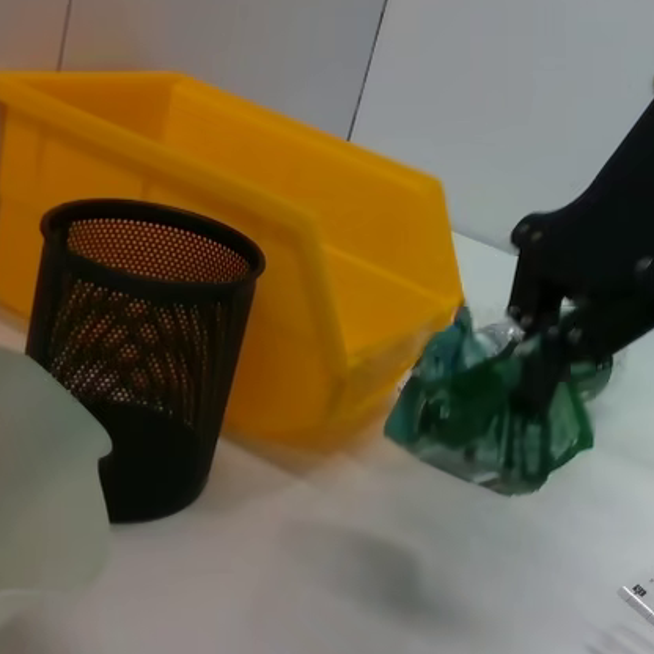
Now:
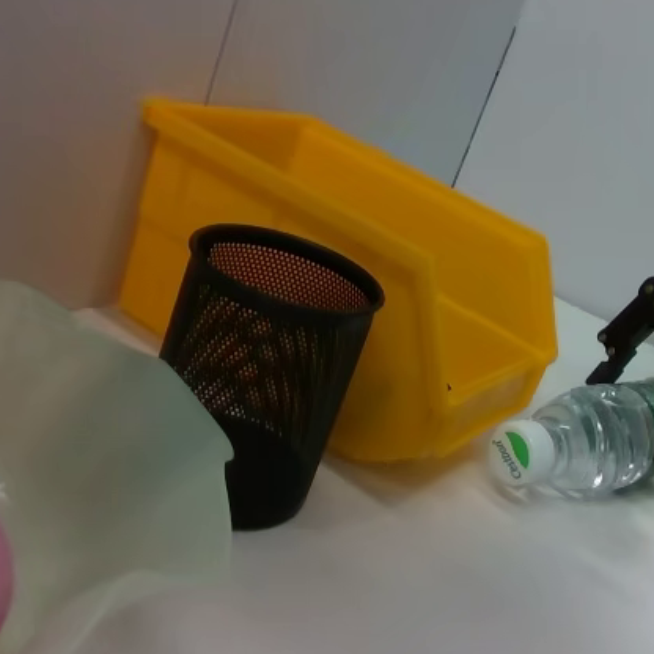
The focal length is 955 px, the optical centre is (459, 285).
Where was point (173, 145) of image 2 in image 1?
[25, 119]
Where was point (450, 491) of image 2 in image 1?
[363, 451]
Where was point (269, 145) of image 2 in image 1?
[137, 108]
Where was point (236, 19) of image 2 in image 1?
out of view
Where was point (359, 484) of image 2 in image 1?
[265, 457]
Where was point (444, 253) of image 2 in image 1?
[336, 207]
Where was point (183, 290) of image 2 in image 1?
[41, 276]
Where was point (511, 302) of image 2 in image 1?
[411, 251]
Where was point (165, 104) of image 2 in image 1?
[11, 74]
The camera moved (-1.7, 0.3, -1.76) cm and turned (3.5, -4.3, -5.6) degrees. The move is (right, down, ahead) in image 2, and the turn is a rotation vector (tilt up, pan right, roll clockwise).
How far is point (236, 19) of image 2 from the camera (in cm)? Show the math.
Same point in image 1: out of view, so can't triangulate
Depth by eye ≈ 53.0 cm
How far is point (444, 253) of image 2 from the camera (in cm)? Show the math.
Same point in image 1: (336, 207)
Lens distortion: small
Corrected for the turn = (336, 207) rotated by (-3.5, 4.3, 5.6) degrees = (414, 258)
Disparity in x = 414 - 444 = -30 px
Pixels from centre = 414 - 459 = -45 px
Depth = (focal length × move right - pixels from centre × move ahead) / disparity = (955 × (-1.7) - (-45) × (-1.76)) / (-30) = (-1623.5 - 79.2) / (-30) = -1702.7 / (-30) = 56.8 cm
